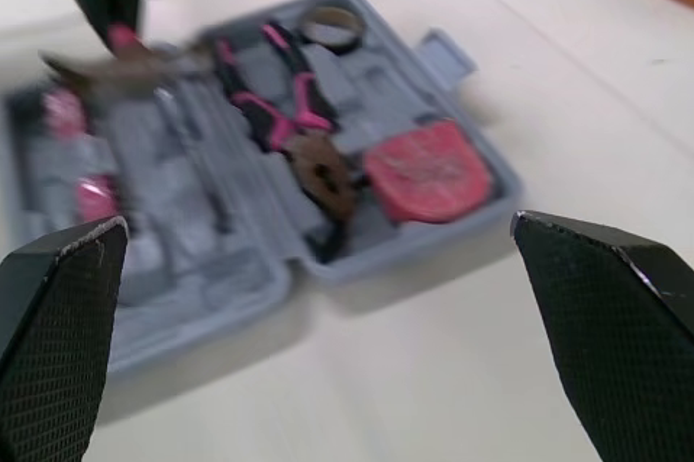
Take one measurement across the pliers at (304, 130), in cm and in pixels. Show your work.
Real size ≈ 4.7 cm
Endpoints: (267, 152), (336, 113)
Apparent size = √((336 − 267)² + (152 − 113)²) = 79 px
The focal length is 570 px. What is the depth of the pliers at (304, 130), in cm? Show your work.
Depth = focal length × real size ÷ apparent size = 570 × 4.7 ÷ 79 = 33.9 cm
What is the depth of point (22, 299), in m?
0.067
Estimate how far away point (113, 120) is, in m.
0.341
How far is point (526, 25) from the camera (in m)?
0.387
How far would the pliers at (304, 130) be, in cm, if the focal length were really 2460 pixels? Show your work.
Depth = focal length × real size ÷ apparent size = 2460 × 4.7 ÷ 79 = 146.4 cm
